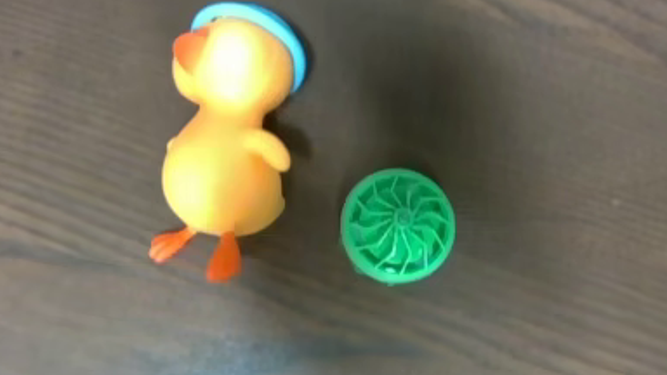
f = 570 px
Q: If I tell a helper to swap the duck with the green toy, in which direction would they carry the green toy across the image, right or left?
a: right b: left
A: b
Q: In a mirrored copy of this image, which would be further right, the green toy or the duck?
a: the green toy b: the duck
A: b
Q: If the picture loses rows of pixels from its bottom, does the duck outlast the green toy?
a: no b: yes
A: b
